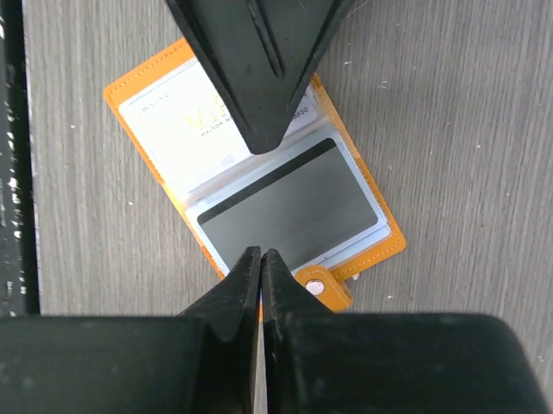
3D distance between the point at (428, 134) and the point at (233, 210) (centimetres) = 11.4
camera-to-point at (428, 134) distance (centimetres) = 20.6
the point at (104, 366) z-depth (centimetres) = 3.1
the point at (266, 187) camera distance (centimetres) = 20.1
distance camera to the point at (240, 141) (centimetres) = 19.7
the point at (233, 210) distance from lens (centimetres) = 20.3
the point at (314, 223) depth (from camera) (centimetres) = 20.5
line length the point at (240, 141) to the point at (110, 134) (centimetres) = 7.5
